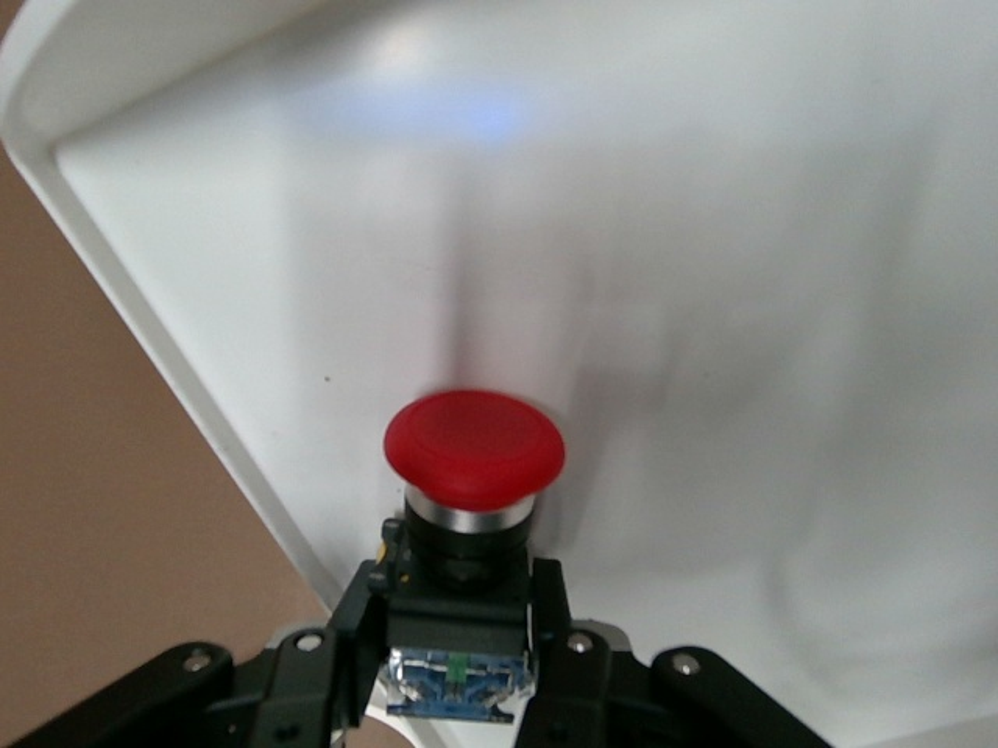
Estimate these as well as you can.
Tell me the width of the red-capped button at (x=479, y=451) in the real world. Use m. Around 0.038 meters across.
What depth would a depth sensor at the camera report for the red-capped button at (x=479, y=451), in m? That's 0.126 meters.
